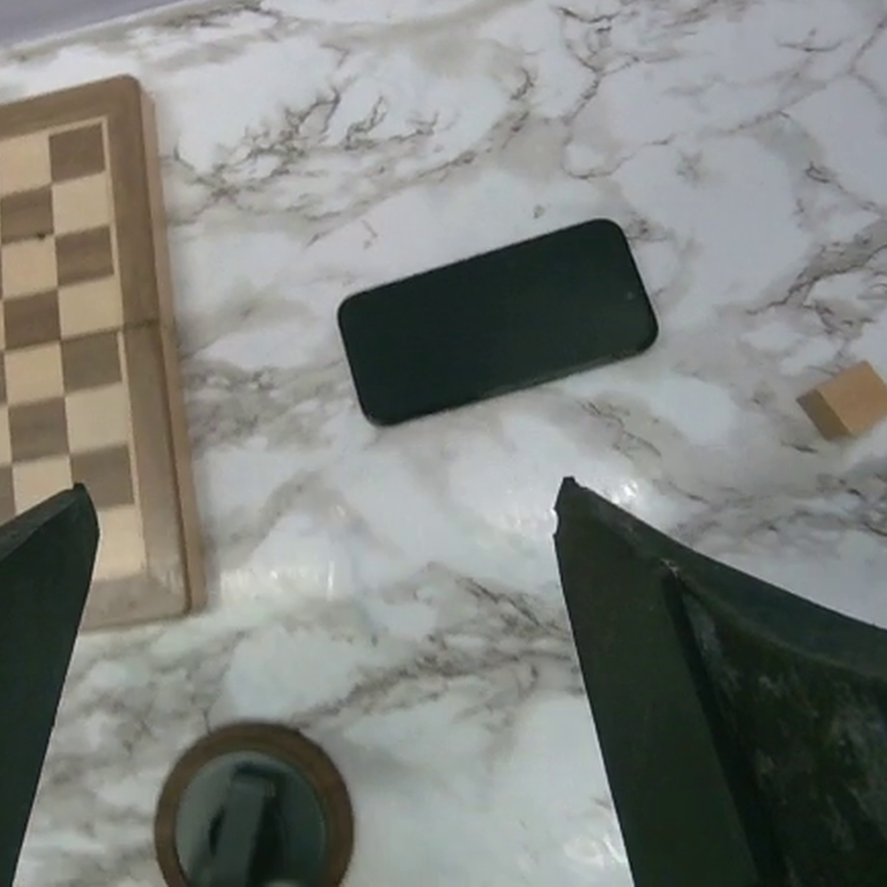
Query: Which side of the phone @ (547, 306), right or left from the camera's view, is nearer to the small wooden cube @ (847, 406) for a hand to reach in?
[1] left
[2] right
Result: [2] right
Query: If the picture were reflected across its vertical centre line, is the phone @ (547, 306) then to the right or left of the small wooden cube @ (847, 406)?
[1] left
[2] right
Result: [2] right
